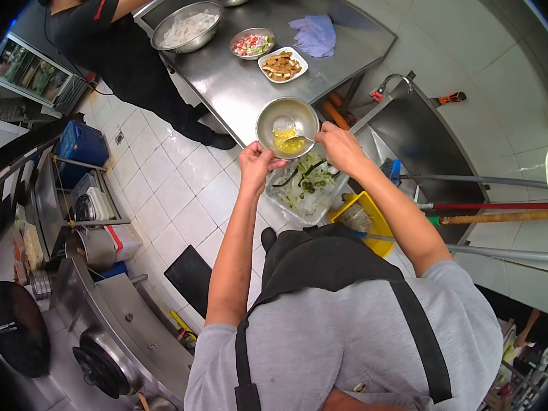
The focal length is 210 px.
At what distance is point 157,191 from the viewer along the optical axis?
1461 mm

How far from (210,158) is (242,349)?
4.586 ft

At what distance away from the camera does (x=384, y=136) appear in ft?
3.33

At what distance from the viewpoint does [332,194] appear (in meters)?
1.00

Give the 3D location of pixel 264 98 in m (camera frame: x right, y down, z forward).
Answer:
(-0.034, -0.371, 0.660)

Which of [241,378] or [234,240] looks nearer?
[241,378]

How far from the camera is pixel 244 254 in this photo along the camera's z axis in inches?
17.28

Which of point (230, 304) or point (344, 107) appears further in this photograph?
point (344, 107)

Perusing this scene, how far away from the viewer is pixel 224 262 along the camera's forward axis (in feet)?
1.36

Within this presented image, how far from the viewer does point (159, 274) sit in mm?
1420

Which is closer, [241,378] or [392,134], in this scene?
[241,378]

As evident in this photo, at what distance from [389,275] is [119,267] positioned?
1832 millimetres

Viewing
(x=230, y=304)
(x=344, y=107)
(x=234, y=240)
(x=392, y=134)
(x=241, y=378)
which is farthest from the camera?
(x=344, y=107)

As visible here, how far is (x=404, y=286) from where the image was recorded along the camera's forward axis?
232 millimetres

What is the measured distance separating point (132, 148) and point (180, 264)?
106.6cm

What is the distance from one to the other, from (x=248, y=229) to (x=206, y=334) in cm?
23.9

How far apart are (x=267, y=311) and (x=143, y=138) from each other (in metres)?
1.76

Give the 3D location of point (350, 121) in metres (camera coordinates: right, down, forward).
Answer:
(0.473, -0.523, 1.166)

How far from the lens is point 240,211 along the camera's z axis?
45.0 centimetres

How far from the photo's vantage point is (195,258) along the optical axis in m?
1.43

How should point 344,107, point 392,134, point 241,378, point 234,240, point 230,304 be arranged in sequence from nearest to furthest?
point 241,378 → point 230,304 → point 234,240 → point 392,134 → point 344,107

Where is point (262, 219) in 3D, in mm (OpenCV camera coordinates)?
(-74, 92, 1402)

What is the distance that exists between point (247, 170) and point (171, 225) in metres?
1.24
